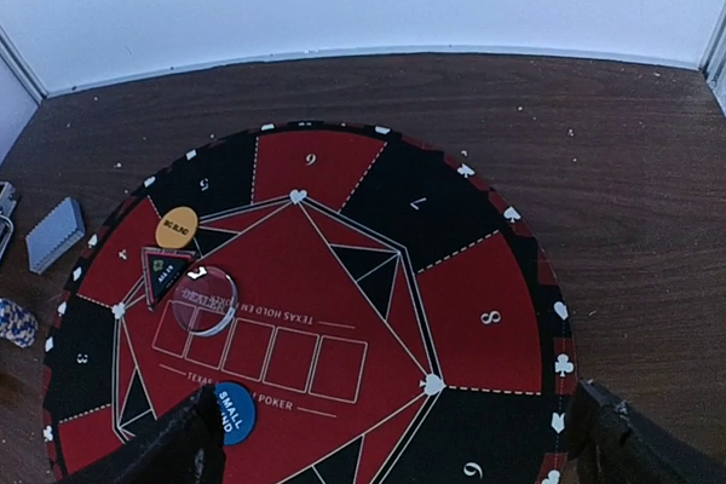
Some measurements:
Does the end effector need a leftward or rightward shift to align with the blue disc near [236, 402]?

Left

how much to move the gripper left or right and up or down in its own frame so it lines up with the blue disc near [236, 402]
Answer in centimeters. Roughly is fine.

12 cm to the left, 16 cm down

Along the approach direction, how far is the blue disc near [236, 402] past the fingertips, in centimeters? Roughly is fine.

12 cm

